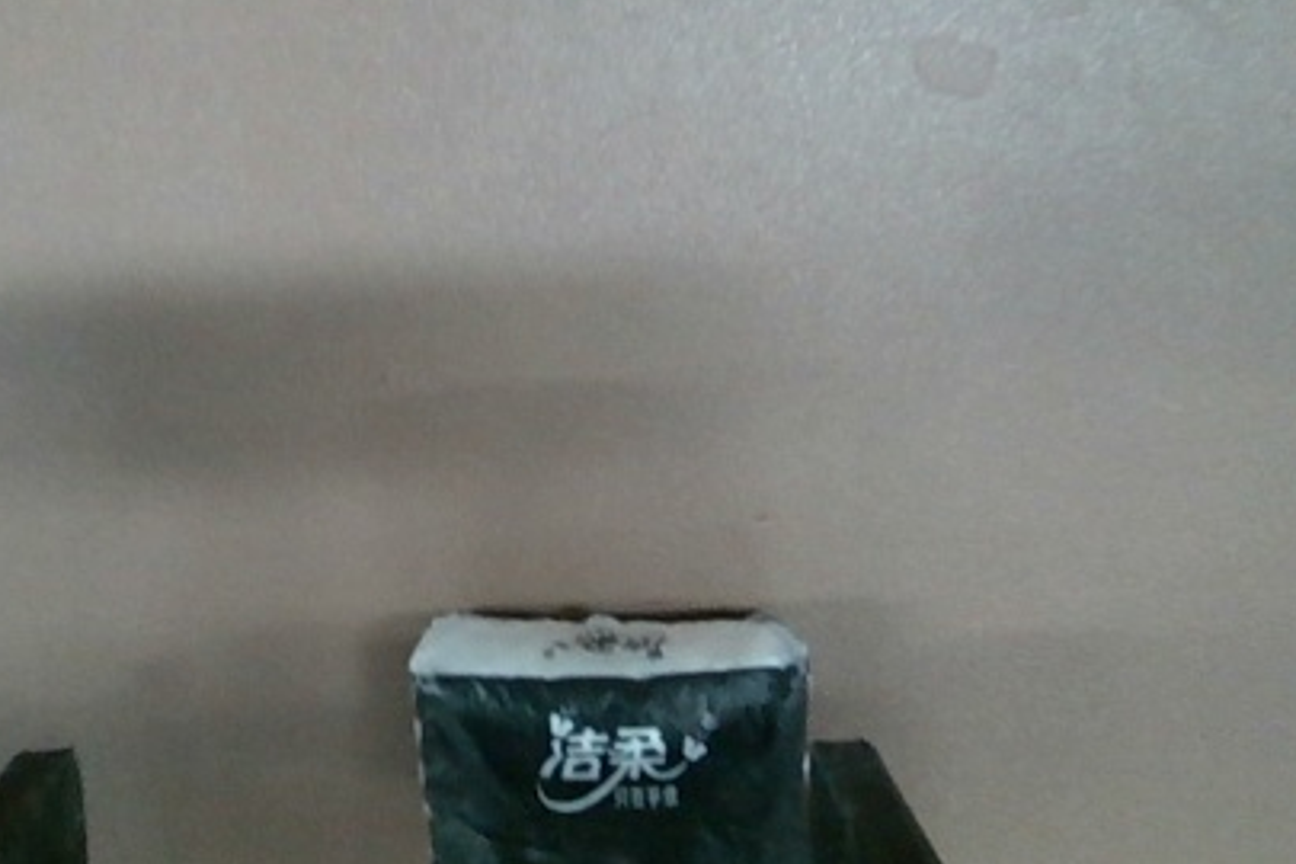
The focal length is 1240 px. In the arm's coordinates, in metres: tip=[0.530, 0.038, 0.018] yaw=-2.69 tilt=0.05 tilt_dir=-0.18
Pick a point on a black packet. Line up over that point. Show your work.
Black packet: at (609, 859)
Spot straight below the gripper: (448, 769)
Gap right in the image ≈ 0.022 m
Gap up in the image ≈ -0.010 m
Image right, in the arm's axes = (cos(yaw), sin(yaw)) = (cos(-2.69), sin(-2.69)) = (-0.900, -0.436)
Image up, in the arm's axes = (-sin(yaw), cos(yaw)) = (0.436, -0.900)
Move = gap right × image right + gap up × image up = 0.022 × (-0.900, -0.436) + (-0.010) × (0.436, -0.900) = (-0.024, -0.001) m
Target = tip + move = (0.530, 0.038) + (-0.024, -0.001) = (0.506, 0.037) m
Length of the move = √((-0.024)² + (-0.001)²) = 0.024 m
Lined up to begin with (within 0.02 m)? 0.024 ≥ 0.02, so no
